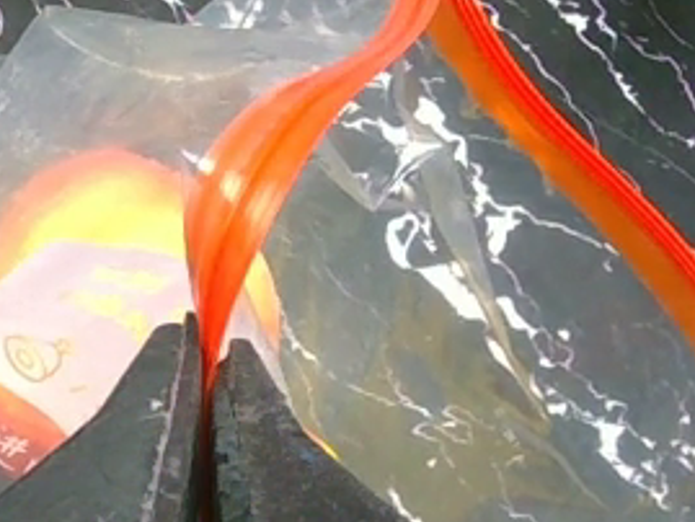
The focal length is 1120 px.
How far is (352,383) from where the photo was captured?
0.383 m

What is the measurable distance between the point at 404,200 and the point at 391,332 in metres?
0.052

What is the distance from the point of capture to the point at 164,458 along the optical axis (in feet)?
0.347

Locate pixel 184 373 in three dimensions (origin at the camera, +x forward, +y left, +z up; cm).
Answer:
(12.6, 1.9, -1.3)

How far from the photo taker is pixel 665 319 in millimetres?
426

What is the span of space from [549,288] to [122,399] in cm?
31.7

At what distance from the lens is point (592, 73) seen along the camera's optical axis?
467mm

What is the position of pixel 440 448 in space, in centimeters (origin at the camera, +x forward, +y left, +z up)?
(38.4, -3.0, -6.3)

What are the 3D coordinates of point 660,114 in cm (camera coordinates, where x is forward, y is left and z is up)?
(46.6, -12.5, 5.9)

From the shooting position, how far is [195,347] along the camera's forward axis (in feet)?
0.448

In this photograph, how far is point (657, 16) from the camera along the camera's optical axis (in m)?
0.487

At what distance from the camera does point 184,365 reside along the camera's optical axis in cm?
12.8

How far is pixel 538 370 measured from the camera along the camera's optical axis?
0.406m

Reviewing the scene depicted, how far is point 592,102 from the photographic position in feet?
1.510
